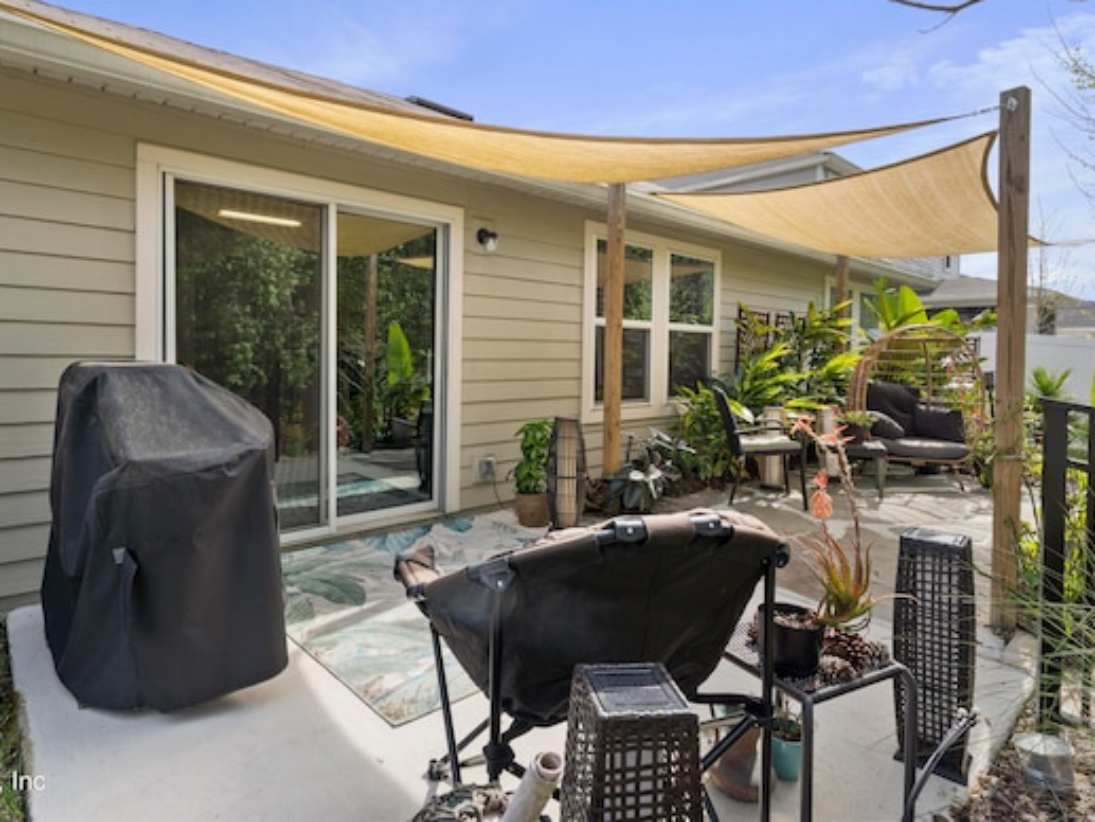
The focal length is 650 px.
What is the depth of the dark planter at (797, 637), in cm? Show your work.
Edge pixels: (797, 605), (797, 680)
Actual size: about 19.8 cm
Size in pixels = 680 - 605 = 75 px
Depth = focal length * actual size / size in pixels = 650 * 19.8 / 75 = 171.6 cm
